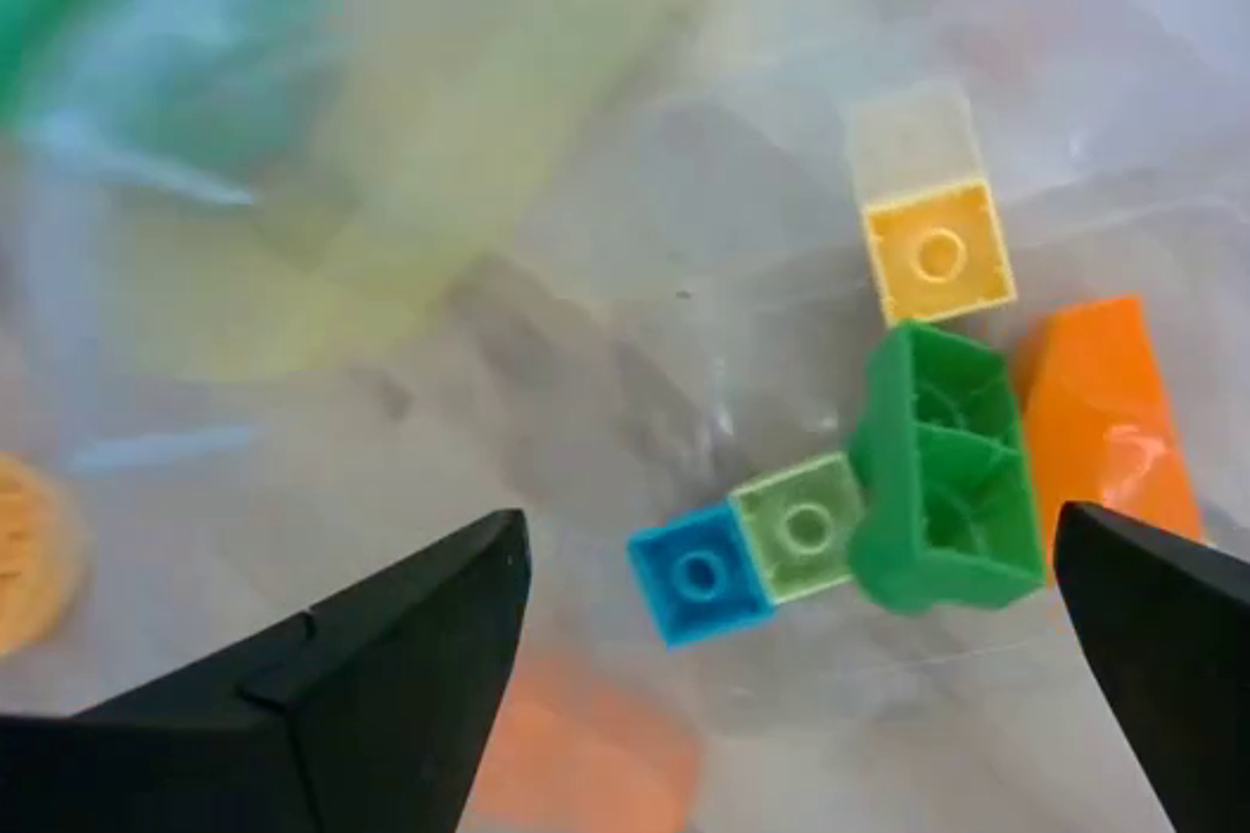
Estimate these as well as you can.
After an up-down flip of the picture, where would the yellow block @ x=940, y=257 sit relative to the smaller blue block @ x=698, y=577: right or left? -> right
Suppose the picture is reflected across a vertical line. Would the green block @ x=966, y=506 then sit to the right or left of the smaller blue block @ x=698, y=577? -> left
